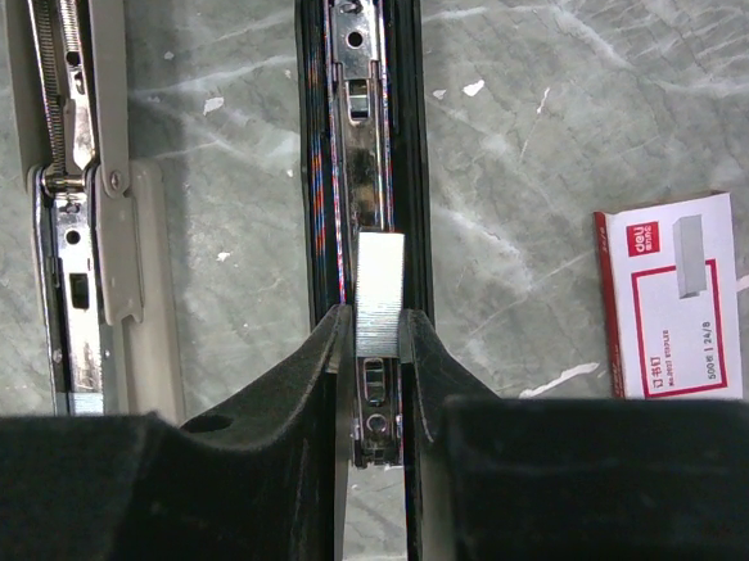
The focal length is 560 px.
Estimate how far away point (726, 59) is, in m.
0.174
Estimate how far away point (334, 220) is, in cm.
15.8
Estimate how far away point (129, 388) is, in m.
0.179
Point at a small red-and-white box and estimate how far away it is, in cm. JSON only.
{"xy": [663, 243], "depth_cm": 17.2}
